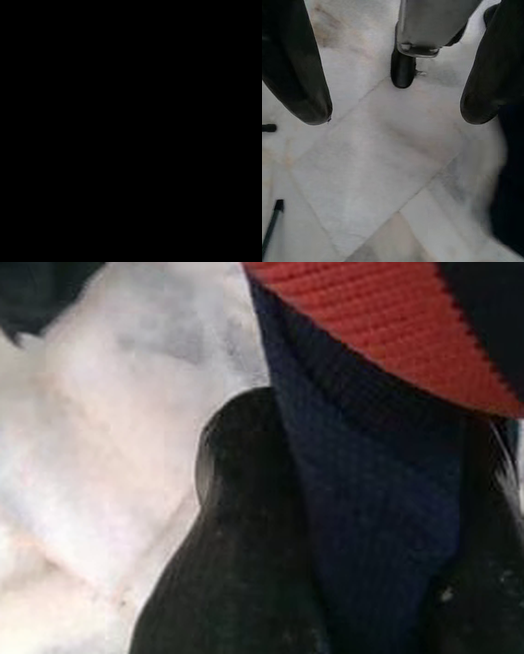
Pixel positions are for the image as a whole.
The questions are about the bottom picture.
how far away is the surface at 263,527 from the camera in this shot 6.4 cm
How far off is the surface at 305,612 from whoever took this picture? 5.7 cm
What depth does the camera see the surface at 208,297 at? 84.5 cm
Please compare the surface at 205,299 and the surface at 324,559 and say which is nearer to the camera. the surface at 324,559
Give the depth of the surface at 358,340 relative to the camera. 5.7 cm
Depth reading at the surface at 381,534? 6.1 cm
